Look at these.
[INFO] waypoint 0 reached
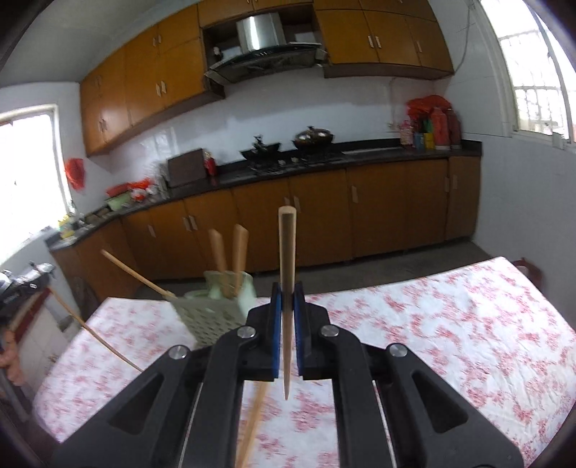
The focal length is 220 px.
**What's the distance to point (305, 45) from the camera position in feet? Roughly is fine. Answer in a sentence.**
The camera is separated from point (305, 45) by 4 feet.

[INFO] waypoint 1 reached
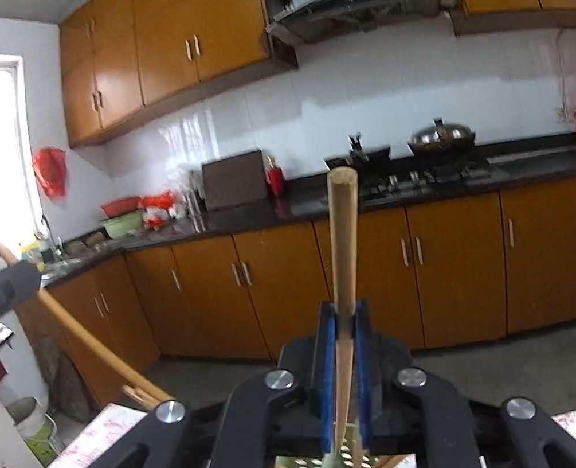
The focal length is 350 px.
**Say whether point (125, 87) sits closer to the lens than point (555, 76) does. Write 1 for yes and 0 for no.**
0

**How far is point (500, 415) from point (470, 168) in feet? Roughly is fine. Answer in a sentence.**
The segment joining point (500, 415) and point (470, 168) has a length of 5 feet.

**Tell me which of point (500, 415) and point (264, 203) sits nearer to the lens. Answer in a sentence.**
In the comparison between point (500, 415) and point (264, 203), the closer to the camera is point (500, 415).

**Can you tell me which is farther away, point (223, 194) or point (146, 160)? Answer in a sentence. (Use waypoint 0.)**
Of the two, point (223, 194) and point (146, 160), the farther is point (146, 160).

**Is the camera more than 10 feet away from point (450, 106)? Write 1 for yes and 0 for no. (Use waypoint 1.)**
0

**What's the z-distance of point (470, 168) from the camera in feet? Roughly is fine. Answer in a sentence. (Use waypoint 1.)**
The camera is separated from point (470, 168) by 5 feet.

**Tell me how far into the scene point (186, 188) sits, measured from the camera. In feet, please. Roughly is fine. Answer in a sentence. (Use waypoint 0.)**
Seen from the camera, point (186, 188) lies at a depth of 5 feet.

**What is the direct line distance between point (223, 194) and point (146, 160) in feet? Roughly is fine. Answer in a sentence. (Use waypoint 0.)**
Going straight from point (223, 194) to point (146, 160) covers 4 feet.

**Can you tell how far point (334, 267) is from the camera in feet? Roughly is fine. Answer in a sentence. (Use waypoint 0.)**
Point (334, 267) lies at roughly 5 feet from the camera.

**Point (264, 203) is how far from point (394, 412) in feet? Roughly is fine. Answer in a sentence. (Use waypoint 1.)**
The segment joining point (394, 412) and point (264, 203) has a length of 6 feet.

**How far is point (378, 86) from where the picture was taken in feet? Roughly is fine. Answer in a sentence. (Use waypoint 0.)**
The distance from the camera to point (378, 86) is 5 feet.

